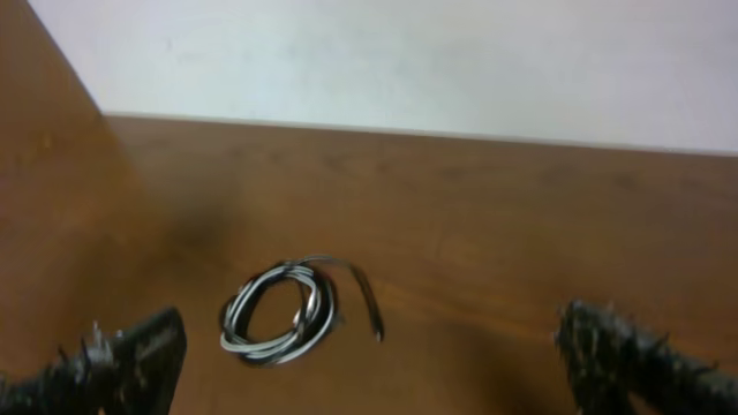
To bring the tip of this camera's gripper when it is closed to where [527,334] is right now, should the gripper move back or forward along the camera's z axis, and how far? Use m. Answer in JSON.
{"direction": "forward", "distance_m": 0.255}

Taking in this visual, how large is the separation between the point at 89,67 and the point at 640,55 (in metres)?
1.074

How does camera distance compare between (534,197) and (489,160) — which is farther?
(489,160)

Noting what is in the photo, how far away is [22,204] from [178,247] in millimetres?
397

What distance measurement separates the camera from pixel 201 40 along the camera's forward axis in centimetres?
69.8

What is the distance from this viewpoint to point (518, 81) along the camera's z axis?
1.768 feet

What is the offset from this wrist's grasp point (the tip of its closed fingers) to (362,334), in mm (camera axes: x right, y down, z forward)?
(-3, 96, 282)

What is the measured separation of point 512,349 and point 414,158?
1.093 feet

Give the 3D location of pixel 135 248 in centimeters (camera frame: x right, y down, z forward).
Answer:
(-32.9, 6.1, 53.2)

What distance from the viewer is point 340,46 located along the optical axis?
0.604 metres

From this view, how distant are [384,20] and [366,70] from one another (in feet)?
0.287

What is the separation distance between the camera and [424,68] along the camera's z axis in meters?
0.577

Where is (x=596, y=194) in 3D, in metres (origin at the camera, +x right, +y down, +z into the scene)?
(0.296, -0.015, 0.475)

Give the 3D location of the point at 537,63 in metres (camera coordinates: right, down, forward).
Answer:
(0.239, -0.196, 0.515)

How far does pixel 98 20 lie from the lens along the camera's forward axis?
2.480ft

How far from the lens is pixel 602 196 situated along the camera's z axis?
0.470 metres

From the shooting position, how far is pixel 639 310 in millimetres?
351

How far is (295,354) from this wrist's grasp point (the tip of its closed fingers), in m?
0.306

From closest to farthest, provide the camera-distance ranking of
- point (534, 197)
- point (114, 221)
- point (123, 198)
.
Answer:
1. point (534, 197)
2. point (114, 221)
3. point (123, 198)

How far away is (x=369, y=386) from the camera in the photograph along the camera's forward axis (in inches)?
13.28

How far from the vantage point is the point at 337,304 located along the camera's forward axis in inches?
16.06

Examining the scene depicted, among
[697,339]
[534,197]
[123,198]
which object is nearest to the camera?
[697,339]

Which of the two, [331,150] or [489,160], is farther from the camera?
[331,150]

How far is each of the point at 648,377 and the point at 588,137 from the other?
57.8cm

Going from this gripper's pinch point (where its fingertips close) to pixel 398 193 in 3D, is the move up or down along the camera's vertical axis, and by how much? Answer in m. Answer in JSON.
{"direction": "up", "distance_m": 0.053}

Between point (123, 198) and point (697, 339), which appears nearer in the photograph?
point (697, 339)

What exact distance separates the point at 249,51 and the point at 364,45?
22.7 cm
